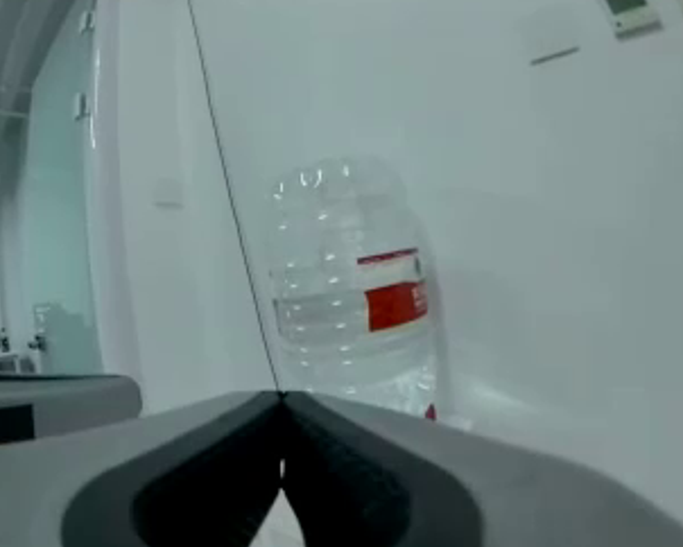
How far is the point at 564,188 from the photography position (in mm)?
516

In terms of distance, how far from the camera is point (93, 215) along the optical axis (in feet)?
2.490

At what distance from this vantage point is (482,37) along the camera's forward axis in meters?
0.528

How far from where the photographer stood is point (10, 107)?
2.103m

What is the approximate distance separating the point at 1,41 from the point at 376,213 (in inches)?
127.56

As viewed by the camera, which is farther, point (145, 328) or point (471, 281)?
point (145, 328)

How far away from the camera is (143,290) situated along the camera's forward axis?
85.0 cm

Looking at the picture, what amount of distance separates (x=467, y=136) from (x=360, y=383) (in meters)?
0.454

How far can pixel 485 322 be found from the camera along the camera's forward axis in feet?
1.997

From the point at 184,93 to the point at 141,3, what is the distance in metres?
0.421

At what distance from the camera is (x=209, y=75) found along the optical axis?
0.872 metres

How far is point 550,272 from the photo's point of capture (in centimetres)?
54.5

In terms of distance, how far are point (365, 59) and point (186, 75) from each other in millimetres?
660

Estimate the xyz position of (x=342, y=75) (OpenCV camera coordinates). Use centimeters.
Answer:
(1.3, -43.1, 67.2)

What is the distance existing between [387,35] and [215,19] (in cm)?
61.9

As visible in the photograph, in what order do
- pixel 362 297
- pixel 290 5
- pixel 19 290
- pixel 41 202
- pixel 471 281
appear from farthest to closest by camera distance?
pixel 19 290
pixel 41 202
pixel 290 5
pixel 471 281
pixel 362 297

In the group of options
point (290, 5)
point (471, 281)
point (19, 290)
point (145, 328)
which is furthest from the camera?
point (19, 290)

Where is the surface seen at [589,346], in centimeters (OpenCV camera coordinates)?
(41.3, 13.1, 52.5)

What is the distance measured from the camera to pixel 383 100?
63.9 cm

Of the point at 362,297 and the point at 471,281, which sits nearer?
the point at 362,297

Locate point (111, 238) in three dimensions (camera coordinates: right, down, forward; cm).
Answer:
(-61.5, -8.0, 78.7)

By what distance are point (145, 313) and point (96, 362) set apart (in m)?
0.208
